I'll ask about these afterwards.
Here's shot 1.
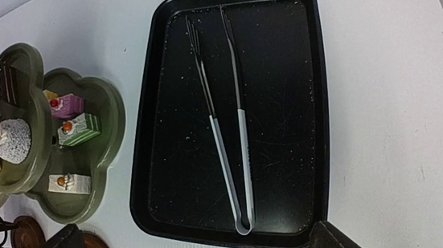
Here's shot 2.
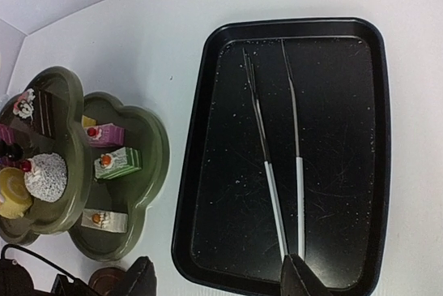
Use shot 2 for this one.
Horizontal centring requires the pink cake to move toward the right.
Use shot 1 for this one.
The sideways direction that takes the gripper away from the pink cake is right.
